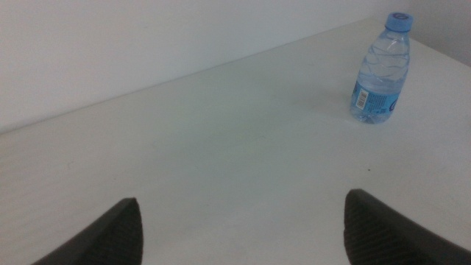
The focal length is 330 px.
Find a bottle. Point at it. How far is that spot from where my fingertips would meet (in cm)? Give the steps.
Where the fingertips would meet: pixel (246, 219), depth ≈ 11.9 cm
Bottle: pixel (381, 70), depth ≈ 46.5 cm
Ahead = object depth - fingertip depth = 46.5 - 11.9 = 34.6 cm
Right of the fingertips ≈ 19.9 cm
Down from the fingertips ≈ -11.7 cm
Total distance = √(ahead² + right² + down²) = √(34.6² + 19.9² + (-11.7)²) = 41.6 cm
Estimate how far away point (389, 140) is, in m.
0.497
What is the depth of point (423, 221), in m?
0.395
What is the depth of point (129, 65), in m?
0.580
